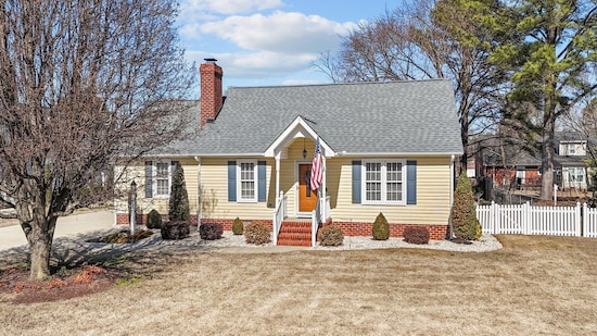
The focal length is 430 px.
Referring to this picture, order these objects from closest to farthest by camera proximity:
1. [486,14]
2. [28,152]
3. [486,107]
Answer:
1. [28,152]
2. [486,14]
3. [486,107]

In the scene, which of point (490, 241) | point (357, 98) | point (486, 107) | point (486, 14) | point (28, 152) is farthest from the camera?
point (486, 107)

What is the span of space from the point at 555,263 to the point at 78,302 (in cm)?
1208

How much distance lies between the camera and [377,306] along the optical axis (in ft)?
27.9

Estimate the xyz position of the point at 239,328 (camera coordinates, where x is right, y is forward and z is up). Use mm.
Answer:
(-997, 7233, -2705)

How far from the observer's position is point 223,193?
17784mm

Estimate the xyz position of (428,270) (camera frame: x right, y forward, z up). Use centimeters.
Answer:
(341, 1146, -269)

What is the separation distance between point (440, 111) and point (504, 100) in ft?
39.7

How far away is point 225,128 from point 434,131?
874cm

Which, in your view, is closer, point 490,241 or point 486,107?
point 490,241

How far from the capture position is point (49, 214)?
9.88 meters

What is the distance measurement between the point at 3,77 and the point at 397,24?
95.7ft

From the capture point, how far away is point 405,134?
16954 mm

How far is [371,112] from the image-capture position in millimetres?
18812

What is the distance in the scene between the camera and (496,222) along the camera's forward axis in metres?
16.9

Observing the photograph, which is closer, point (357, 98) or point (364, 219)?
point (364, 219)

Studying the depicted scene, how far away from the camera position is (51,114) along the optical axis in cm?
864

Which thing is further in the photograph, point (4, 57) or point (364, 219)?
point (364, 219)

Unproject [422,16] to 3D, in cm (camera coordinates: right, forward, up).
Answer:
(883, 3139, 1073)

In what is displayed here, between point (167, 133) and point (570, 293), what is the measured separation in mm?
9924

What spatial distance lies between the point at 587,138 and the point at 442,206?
1965 cm

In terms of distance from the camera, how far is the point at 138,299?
8832mm

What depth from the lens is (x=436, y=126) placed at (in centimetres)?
1710
